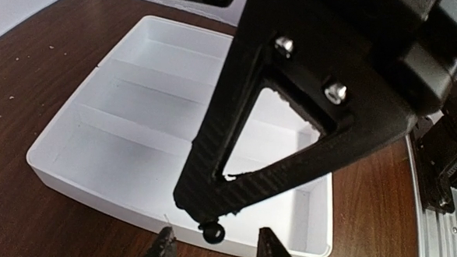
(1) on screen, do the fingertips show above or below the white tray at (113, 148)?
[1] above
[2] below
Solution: 2
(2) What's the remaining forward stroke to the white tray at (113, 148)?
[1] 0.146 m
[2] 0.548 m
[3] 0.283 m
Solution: 1
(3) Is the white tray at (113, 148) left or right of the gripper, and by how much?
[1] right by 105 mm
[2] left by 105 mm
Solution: 2
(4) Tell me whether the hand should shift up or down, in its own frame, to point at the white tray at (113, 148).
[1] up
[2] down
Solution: 2
